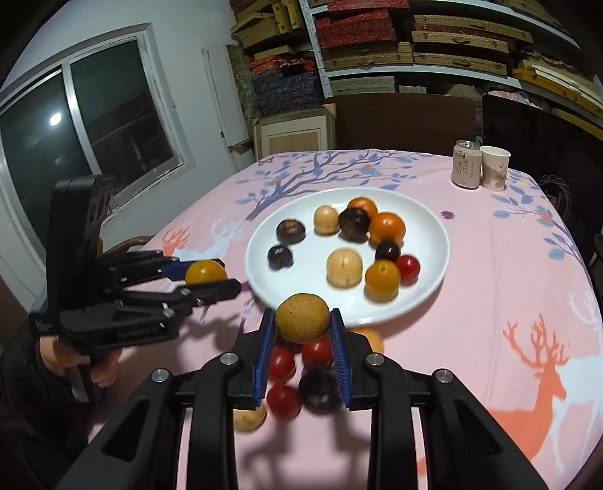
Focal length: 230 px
Operator: In terms of distance from the camera, does the tan fruit seen at (249, 418) exceed the white plate seen at (433, 234)? Yes or no?
Robot: no
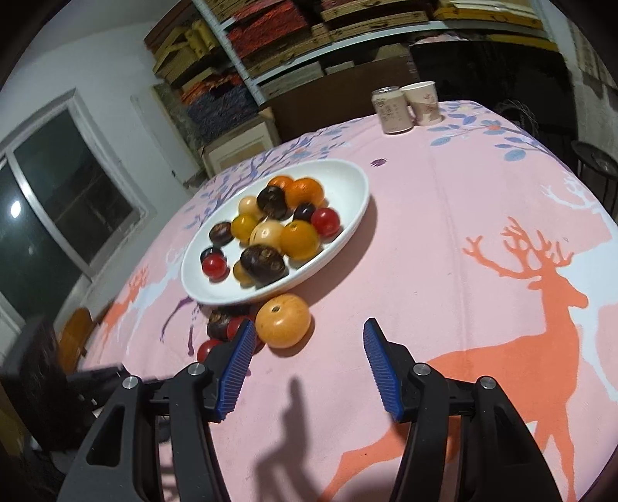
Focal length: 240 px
Operator: In terms of distance from the camera, does the pink deer-print cloth seen at (483, 216) exceed the paper cup seen at (423, 102)? Yes or no?
Robot: no
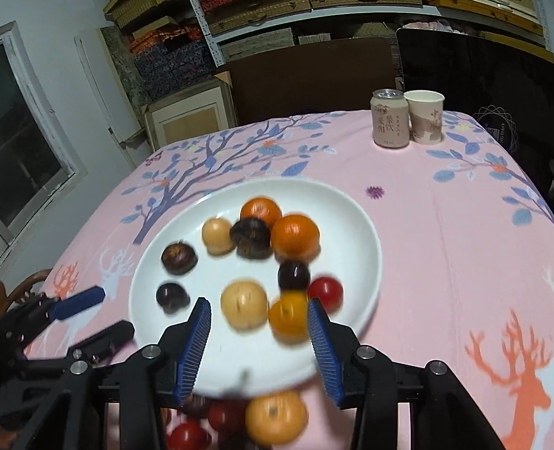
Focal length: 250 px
Operator: In terms of distance from the camera, does the pink drink can seen at (390, 118) exceed the point at (55, 261)? Yes or no?
Robot: no
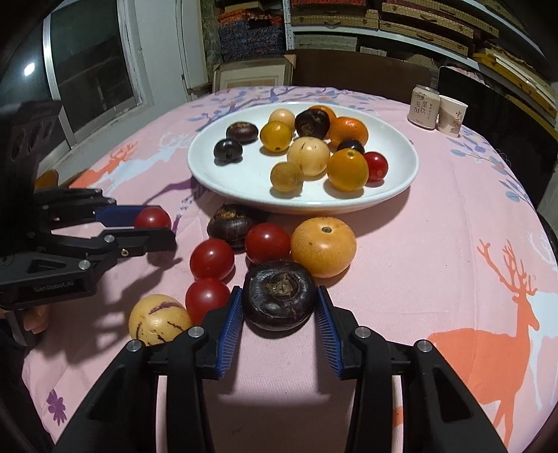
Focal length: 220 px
Operator: In terms of distance from the camera, does the point at (274, 91) exceed the large yellow-orange fruit seen at (323, 246)? Yes or no?
Robot: yes
